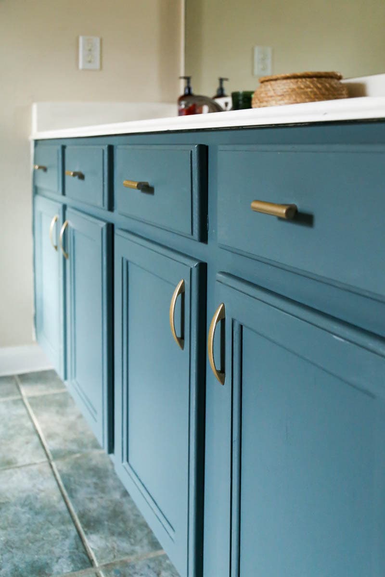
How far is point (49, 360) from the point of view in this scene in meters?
2.59

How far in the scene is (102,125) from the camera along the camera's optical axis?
155 cm

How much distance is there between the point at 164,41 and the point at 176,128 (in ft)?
5.28

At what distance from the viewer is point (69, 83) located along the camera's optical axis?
8.14ft

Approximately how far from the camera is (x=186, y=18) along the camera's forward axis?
2496 millimetres

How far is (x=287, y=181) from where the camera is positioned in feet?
2.50

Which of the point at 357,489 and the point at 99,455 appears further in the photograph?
the point at 99,455

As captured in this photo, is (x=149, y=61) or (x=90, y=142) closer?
(x=90, y=142)

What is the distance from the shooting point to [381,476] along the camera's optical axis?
0.63 metres

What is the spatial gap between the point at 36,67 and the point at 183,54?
1.87ft

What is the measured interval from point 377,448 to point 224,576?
1.57 feet

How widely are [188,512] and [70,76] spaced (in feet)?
6.15

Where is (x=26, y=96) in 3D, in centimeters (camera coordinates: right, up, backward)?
(-63, 73, -244)

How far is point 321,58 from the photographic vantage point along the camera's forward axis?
164cm

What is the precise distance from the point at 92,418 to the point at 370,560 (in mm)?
1183

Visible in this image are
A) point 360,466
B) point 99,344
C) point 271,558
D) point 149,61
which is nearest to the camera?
point 360,466

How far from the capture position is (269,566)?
0.86 meters

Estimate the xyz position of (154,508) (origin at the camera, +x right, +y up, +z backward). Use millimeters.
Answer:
(-78, -445, -1309)

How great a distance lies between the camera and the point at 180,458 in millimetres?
1147

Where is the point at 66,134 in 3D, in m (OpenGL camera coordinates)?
(-0.38, 0.47, -1.95)

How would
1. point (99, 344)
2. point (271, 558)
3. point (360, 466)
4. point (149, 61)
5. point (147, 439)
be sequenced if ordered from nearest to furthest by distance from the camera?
point (360, 466) < point (271, 558) < point (147, 439) < point (99, 344) < point (149, 61)

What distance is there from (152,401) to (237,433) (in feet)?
1.29

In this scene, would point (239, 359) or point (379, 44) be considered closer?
point (239, 359)
